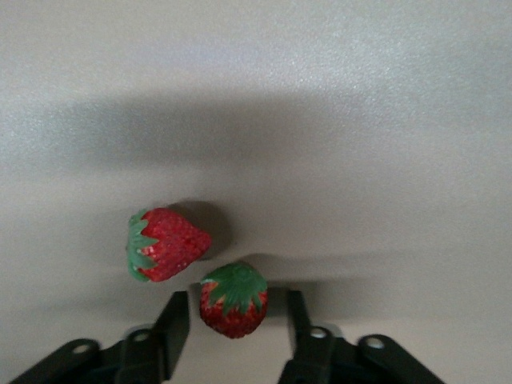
How far off is the strawberry at pixel (166, 243) from whoever took this picture? Approx. 126 mm
width check, the strawberry at pixel (166, 243) vs 10 mm: is it wider
Answer yes or no. Yes
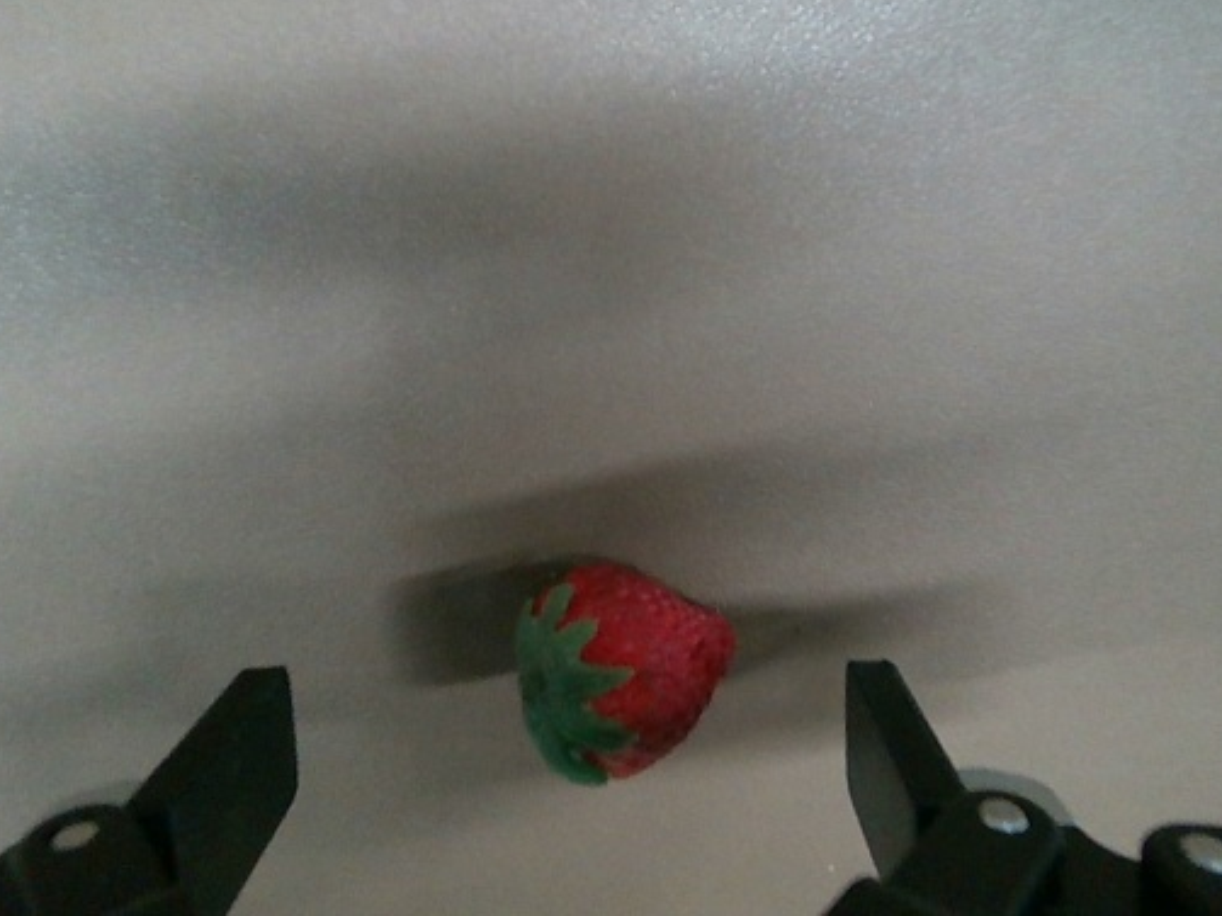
How far off is the strawberry from whoever took this picture? Approx. 139 mm
